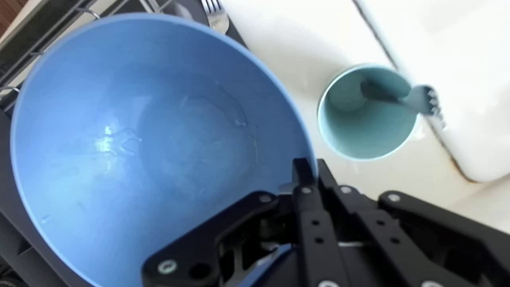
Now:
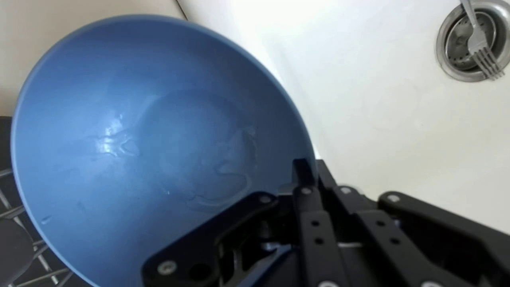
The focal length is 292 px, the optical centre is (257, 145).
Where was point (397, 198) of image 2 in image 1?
on the gripper
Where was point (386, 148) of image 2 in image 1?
out of view
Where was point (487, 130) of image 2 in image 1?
out of view
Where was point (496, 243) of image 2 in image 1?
on the gripper
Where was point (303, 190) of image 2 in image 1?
on the gripper
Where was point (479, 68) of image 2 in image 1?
out of view
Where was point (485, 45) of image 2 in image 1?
out of view
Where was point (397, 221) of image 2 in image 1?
on the gripper
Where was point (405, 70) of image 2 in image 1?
out of view
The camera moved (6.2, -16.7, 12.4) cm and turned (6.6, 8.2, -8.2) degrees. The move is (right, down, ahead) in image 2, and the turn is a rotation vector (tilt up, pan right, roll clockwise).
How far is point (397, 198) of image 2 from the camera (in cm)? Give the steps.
Match in image 1: it moves with the camera, so can't triangulate
Estimated depth ~ 11.8 cm
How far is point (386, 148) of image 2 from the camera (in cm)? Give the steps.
Match in image 1: out of view, so can't triangulate
Estimated depth ~ 44.1 cm
